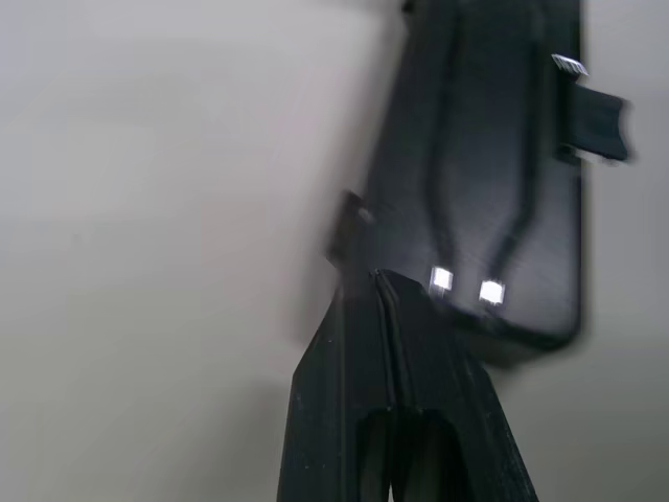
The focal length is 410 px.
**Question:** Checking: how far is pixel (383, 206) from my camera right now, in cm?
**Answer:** 12.2

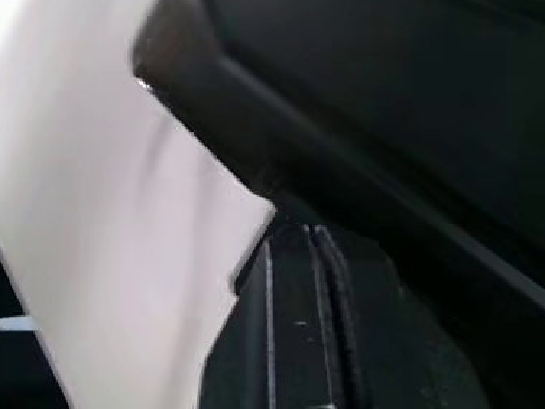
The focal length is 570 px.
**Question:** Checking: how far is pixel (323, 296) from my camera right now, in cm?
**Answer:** 6.9

